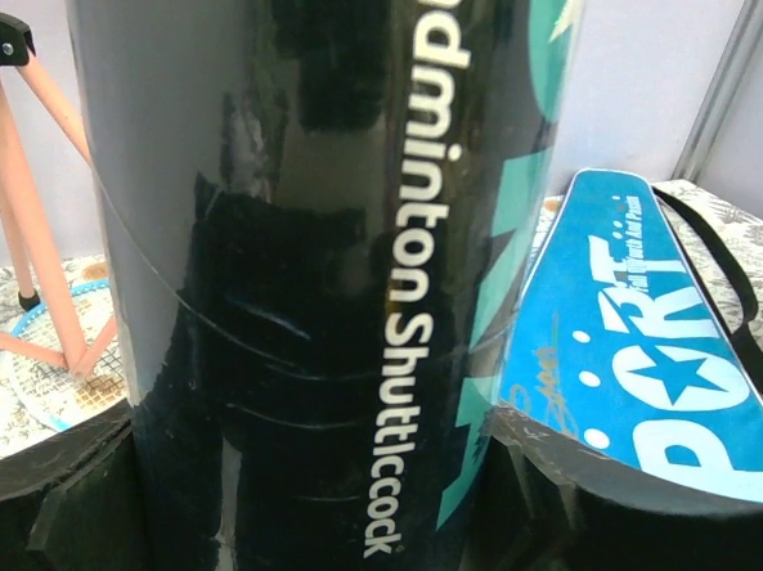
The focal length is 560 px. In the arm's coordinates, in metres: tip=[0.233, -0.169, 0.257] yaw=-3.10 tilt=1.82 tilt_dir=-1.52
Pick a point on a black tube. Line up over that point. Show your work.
Black tube: at (322, 131)
Going straight down, the gripper lands: below the image
Offset right in the image ~ 0.001 m
Offset up in the image ~ -0.055 m (as if seen from straight overhead; perspective puts the point's pixel above the landing spot)
Image right, in the arm's axes = (cos(yaw), sin(yaw)) = (cos(-3.10), sin(-3.10)) = (-0.999, -0.042)
Image up, in the arm's axes = (-sin(yaw), cos(yaw)) = (0.042, -0.999)
Move = offset right * image right + offset up * image up = 0.001 * (-0.999, -0.042) + (-0.055) * (0.042, -0.999) = (-0.003, 0.055) m
Goal = tip + move = (0.233, -0.169) + (-0.003, 0.055) = (0.230, -0.114) m
Length of the move = sqrt((-0.003)**2 + 0.055**2) = 0.055 m
Lined up to begin with (within 0.02 m)? 0.055 >= 0.02, so no
